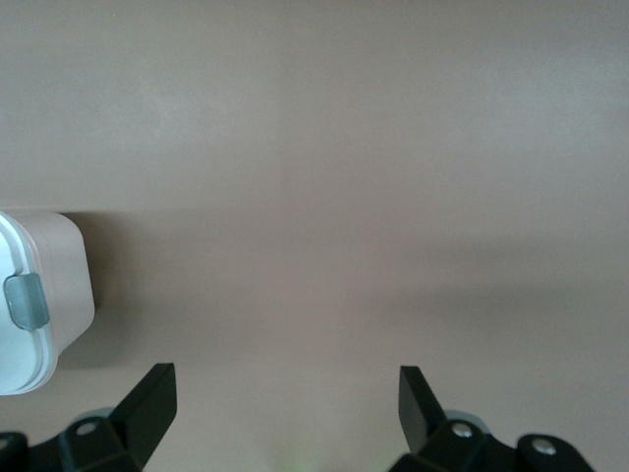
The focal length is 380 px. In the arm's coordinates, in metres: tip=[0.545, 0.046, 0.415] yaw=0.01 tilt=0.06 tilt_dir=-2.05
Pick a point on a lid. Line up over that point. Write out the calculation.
Lid: pixel (27, 346)
Where the gripper would land: (314, 231)
Gap right in the image ≈ -0.338 m
Gap up in the image ≈ -0.111 m
Image right, in the arm's axes = (cos(yaw), sin(yaw)) = (cos(0.01), sin(0.01)) = (1.000, 0.010)
Image up, in the arm's axes = (-sin(yaw), cos(yaw)) = (-0.010, 1.000)
Move = gap right × image right + gap up × image up = -0.338 × (1.000, 0.010) + (-0.111) × (-0.010, 1.000) = (-0.337, -0.114) m
New position = tip + move = (0.545, 0.046) + (-0.337, -0.114) = (0.208, -0.068) m
Length of the move = √((-0.337)² + (-0.114)²) = 0.356 m
Already lined up (within 0.02 m)? 0.356 ≥ 0.02, so no
